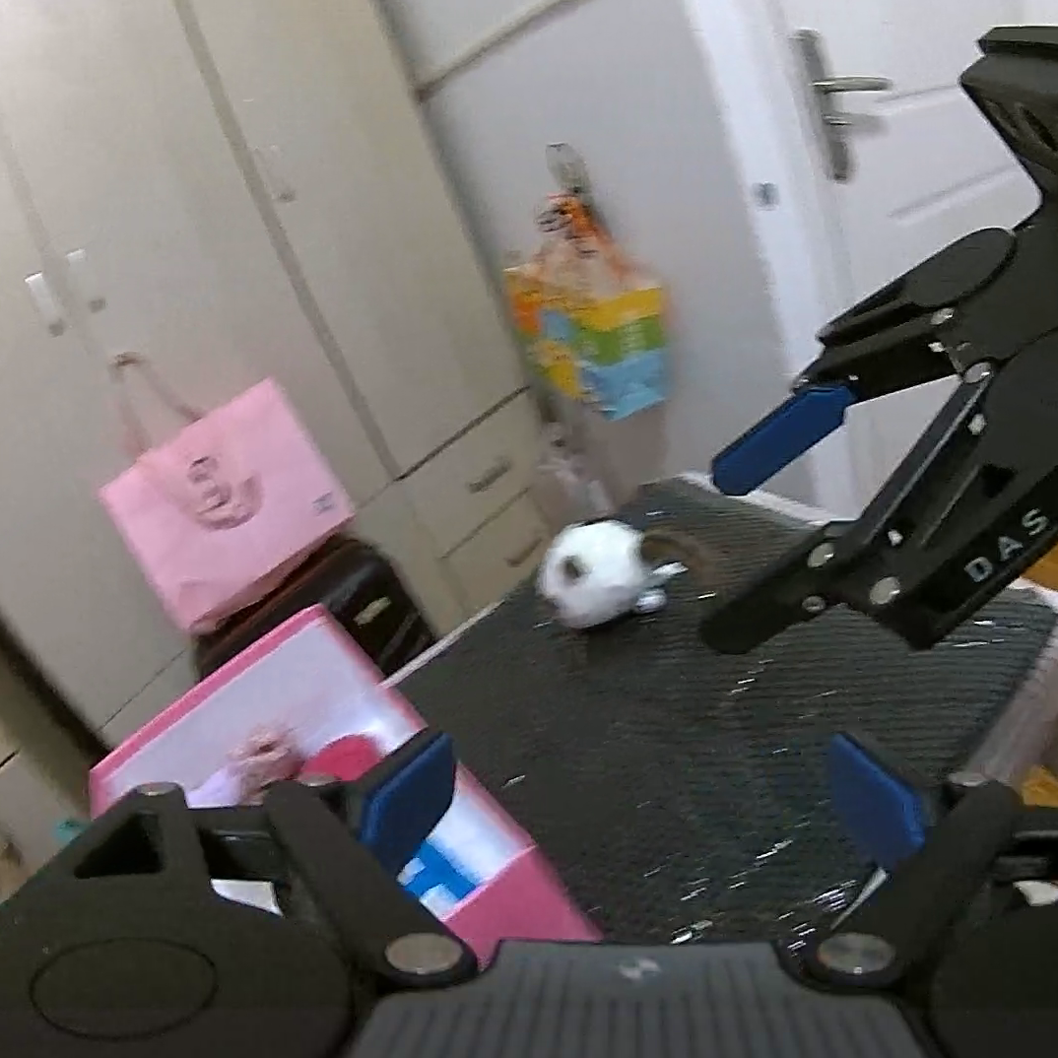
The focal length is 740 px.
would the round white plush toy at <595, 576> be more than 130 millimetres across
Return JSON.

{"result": false}

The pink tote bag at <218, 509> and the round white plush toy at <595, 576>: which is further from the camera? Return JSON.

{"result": "pink tote bag"}

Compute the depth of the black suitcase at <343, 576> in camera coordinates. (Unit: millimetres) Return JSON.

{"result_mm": 1020}

